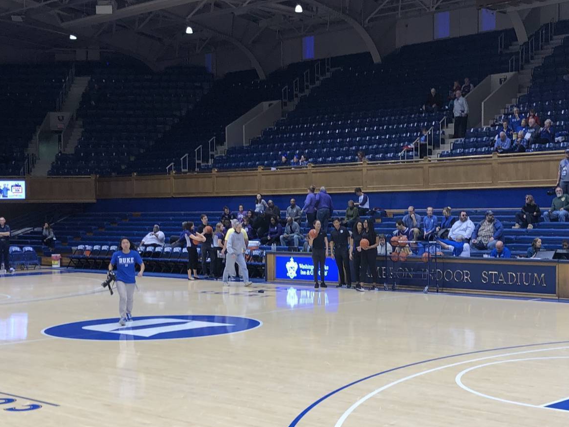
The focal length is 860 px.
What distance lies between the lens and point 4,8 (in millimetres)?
35656

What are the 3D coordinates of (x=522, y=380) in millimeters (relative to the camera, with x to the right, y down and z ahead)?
(2524, 1771, 8894)

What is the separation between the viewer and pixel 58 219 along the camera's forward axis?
119ft

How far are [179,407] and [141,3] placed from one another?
27695 millimetres

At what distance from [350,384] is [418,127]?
769 inches

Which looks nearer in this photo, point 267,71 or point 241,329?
point 241,329

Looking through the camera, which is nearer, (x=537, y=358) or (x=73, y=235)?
(x=537, y=358)

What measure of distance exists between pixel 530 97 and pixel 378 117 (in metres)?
5.46

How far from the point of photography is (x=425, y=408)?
302 inches

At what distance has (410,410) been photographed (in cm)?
761

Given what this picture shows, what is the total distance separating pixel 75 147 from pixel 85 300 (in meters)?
20.2

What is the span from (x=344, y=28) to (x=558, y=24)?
988cm

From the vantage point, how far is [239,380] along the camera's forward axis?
364 inches

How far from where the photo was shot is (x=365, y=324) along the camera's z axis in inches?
537

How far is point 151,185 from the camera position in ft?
109

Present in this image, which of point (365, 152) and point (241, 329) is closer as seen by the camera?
point (241, 329)

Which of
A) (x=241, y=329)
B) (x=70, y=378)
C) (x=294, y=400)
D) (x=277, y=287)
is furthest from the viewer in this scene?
(x=277, y=287)

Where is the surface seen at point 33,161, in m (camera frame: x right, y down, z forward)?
(-10.37, -2.12, 36.94)

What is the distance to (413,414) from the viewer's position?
7.45 meters

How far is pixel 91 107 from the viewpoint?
128 ft

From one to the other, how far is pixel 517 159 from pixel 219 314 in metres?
10.8

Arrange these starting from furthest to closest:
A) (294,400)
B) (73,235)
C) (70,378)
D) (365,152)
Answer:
(73,235), (365,152), (70,378), (294,400)

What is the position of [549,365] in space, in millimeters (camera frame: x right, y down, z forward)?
(3069, 1766, 9709)
